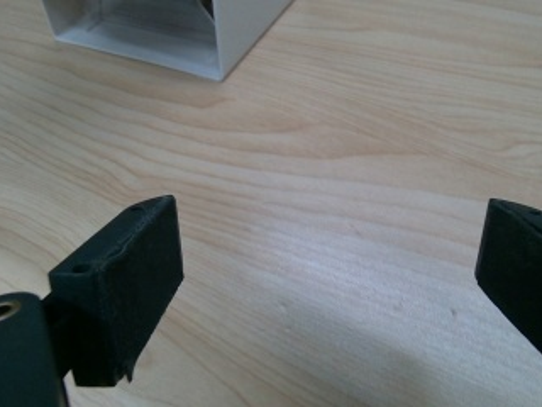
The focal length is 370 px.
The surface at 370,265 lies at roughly 0.143 metres from the camera.
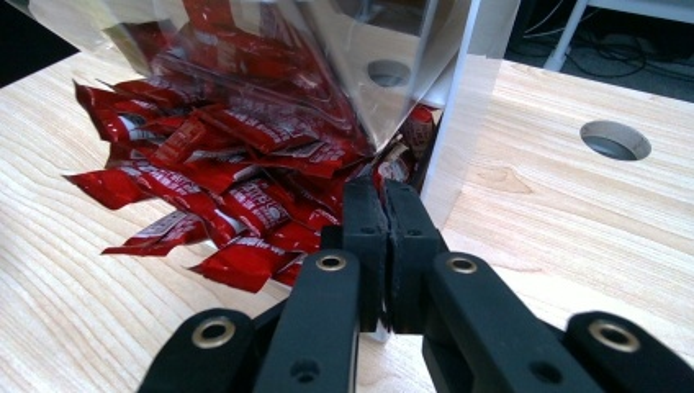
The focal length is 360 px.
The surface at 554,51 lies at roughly 1.492 metres from the camera.
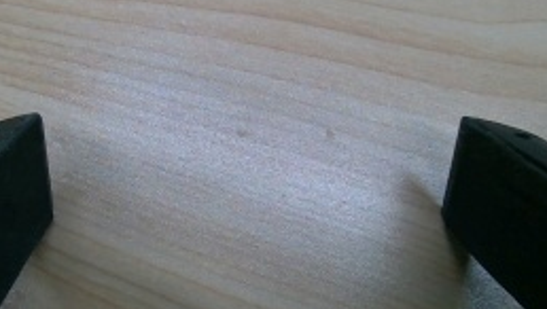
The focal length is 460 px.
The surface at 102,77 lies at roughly 0.109 metres from the camera.
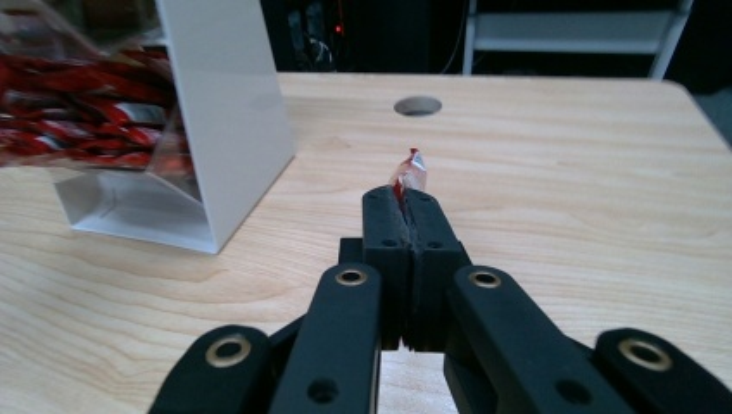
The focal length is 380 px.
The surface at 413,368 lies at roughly 0.178 metres from the camera.
